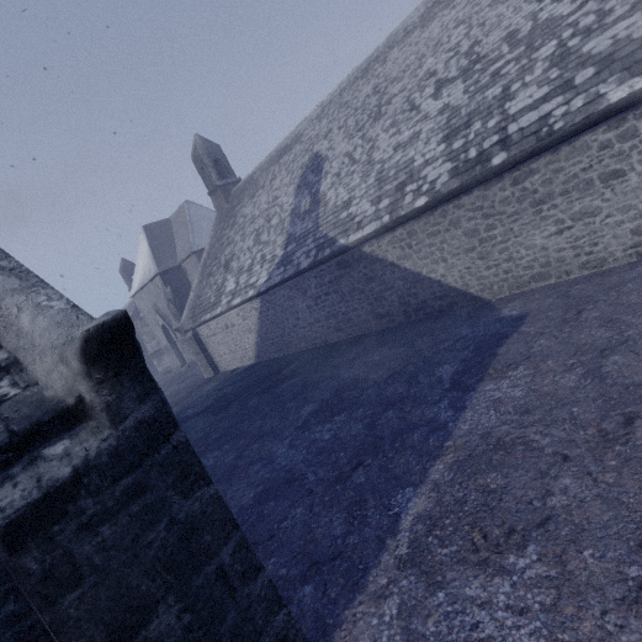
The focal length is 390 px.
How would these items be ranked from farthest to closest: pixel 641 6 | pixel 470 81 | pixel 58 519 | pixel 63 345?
pixel 470 81, pixel 641 6, pixel 63 345, pixel 58 519

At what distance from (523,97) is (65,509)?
10399 millimetres

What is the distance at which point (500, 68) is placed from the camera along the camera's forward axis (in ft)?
30.8

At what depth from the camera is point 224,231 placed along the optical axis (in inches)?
868

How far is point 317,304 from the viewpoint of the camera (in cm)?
1413

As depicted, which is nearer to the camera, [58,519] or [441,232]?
[58,519]

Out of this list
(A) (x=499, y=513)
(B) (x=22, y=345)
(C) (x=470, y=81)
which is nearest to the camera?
(B) (x=22, y=345)

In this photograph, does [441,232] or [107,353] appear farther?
[441,232]

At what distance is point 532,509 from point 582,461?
0.74m

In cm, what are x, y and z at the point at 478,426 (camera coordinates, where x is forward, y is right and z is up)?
(535, 208, -139)

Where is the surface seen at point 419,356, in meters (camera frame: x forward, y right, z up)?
(8.81, 2.16, -0.76)

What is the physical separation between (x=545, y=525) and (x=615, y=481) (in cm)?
75

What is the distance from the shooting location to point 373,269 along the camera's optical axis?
38.9 feet

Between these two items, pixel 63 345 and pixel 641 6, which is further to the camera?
pixel 641 6

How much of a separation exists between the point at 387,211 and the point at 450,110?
118 inches

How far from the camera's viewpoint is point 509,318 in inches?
327

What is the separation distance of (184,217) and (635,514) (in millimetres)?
32829

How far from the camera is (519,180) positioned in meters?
8.44

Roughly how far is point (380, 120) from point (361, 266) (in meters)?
5.16

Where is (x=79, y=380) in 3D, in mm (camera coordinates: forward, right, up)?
(2731, -1698, -409)

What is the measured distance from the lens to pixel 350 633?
138 inches

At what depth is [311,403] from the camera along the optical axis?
31.0ft

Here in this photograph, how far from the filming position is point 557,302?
25.8ft
